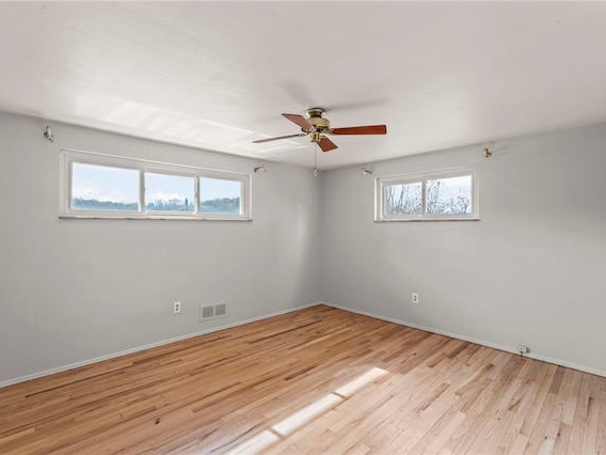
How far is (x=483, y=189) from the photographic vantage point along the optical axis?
3773mm

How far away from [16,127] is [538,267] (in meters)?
5.10

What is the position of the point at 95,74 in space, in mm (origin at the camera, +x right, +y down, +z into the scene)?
(-1329, -979, 1981)

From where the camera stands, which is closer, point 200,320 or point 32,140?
point 32,140

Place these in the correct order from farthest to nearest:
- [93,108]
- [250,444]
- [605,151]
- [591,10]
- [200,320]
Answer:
[200,320], [605,151], [93,108], [250,444], [591,10]

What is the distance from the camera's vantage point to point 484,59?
1885 mm

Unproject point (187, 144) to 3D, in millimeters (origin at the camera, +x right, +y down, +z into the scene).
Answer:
(-1369, -973, 3702)

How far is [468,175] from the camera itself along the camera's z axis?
3.97 meters

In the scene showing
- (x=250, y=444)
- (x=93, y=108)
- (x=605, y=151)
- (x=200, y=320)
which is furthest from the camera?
(x=200, y=320)

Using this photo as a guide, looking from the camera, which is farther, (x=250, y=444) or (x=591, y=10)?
(x=250, y=444)

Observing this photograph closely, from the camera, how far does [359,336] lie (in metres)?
3.97

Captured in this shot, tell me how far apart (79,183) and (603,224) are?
4971 millimetres

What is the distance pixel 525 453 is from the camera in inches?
78.5

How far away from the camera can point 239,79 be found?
2.09 metres

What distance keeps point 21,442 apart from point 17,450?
0.08 m

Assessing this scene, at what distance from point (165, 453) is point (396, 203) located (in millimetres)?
3950

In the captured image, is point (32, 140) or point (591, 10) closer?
point (591, 10)

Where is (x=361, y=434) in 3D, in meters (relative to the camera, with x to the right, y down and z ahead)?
(0.38, 1.36, 2.12)

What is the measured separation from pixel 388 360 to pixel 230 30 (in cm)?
315

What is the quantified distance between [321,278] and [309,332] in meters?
1.53

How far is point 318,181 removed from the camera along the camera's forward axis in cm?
542

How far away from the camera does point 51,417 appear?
2195mm

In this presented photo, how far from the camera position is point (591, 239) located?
10.2ft
